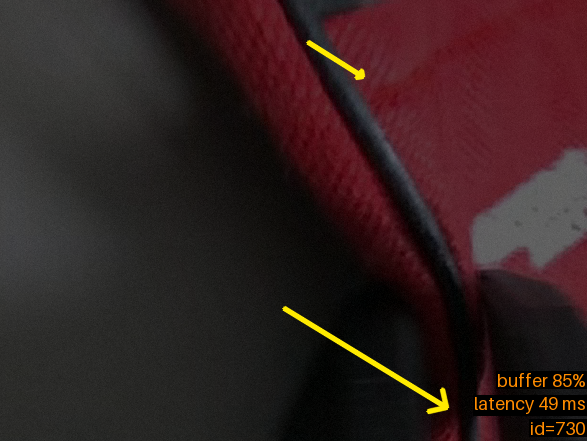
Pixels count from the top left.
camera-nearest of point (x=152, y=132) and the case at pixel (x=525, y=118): point (x=152, y=132)
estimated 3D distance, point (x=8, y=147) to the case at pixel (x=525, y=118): 3 inches
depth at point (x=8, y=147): 3 inches
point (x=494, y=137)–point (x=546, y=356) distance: 2 inches
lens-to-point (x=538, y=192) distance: 5 inches
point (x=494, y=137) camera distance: 4 inches
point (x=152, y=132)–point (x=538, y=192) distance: 3 inches
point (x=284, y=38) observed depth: 3 inches
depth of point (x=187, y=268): 3 inches
